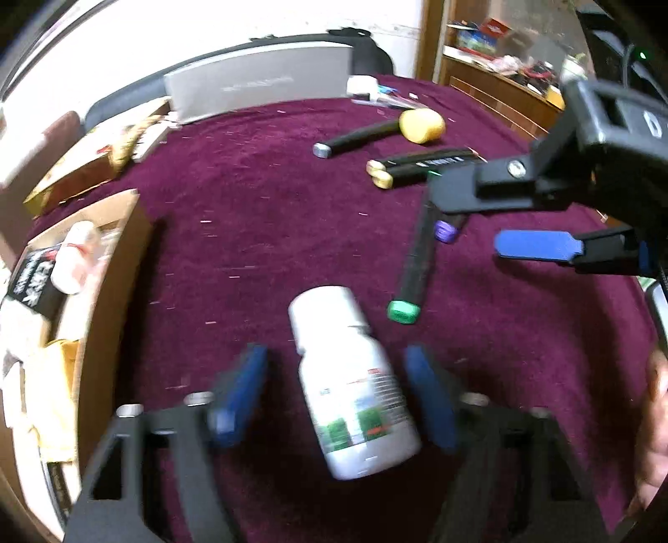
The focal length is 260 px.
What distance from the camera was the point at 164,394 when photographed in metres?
0.106

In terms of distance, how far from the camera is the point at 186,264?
153 mm

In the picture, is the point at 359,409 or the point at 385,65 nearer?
the point at 359,409

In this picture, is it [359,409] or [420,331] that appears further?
[420,331]

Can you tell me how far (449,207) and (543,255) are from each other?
0.087 metres

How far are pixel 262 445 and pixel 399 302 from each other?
0.097 m

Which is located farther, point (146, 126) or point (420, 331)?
point (146, 126)

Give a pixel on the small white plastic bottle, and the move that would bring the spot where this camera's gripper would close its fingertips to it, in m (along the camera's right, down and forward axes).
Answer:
(353, 384), offset (0.007, 0.002, -0.044)

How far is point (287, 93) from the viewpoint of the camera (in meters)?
0.315

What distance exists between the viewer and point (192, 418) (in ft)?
0.201

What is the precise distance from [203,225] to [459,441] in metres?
0.200

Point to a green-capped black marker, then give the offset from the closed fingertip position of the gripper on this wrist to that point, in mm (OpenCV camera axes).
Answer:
[413, 267], offset (45, -43, 10)

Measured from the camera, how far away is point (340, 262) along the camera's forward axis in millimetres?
156

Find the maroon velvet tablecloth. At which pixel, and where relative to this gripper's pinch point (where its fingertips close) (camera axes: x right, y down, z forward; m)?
[251,234], offset (-0.058, -0.068, 0.038)

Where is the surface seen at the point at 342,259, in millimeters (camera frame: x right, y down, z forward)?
(5, -15, 158)

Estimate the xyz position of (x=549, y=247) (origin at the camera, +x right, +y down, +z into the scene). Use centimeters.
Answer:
(12.7, -2.1, 11.1)

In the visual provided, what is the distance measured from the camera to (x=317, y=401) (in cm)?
9.1

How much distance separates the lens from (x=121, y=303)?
123 millimetres

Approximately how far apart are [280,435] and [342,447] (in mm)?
38

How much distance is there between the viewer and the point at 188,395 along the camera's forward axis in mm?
107
